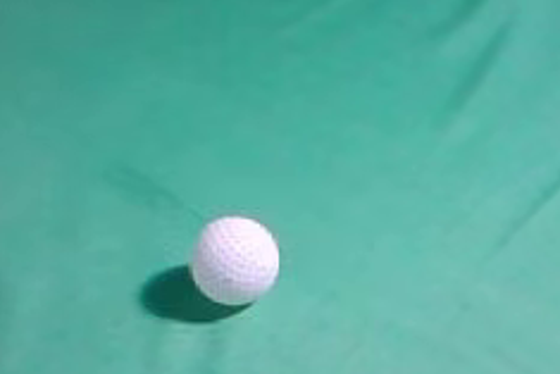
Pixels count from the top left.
Prompt: I'm wondering whether the ball located at (x=237, y=258) is less wide than 8 cm. Write 1 for yes and 0 for no.
Response: 1

Prompt: Range to the ball located at (x=237, y=258)? No need to be exact.
Response: 52 cm

